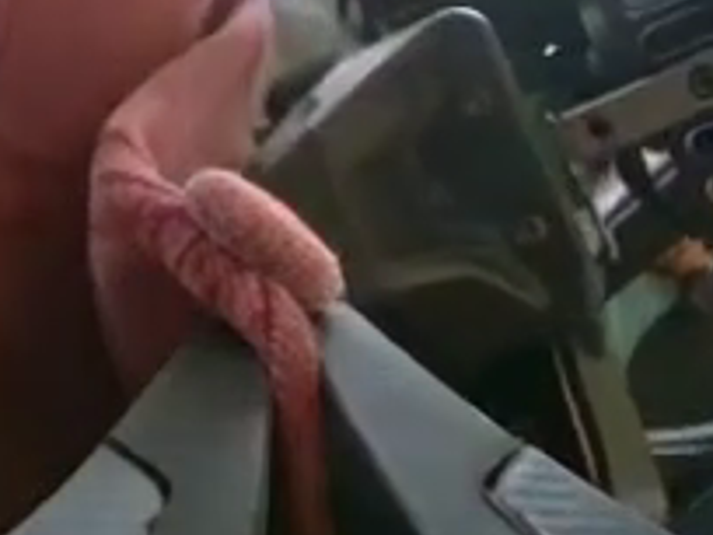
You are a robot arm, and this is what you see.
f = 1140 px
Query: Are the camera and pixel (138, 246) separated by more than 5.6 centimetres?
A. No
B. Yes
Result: B. Yes
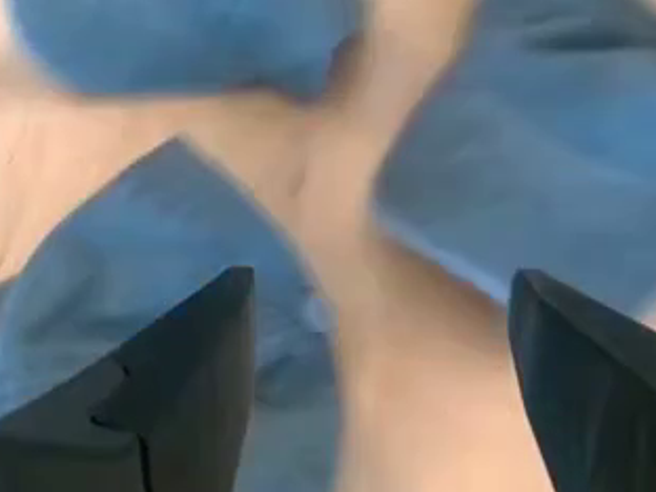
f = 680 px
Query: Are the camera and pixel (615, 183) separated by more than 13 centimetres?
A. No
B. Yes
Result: B. Yes
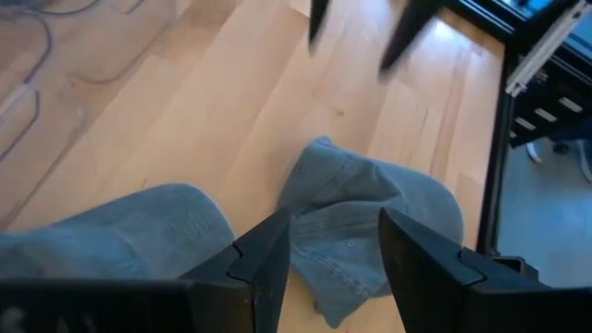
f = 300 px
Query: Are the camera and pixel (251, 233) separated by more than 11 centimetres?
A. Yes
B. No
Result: B. No
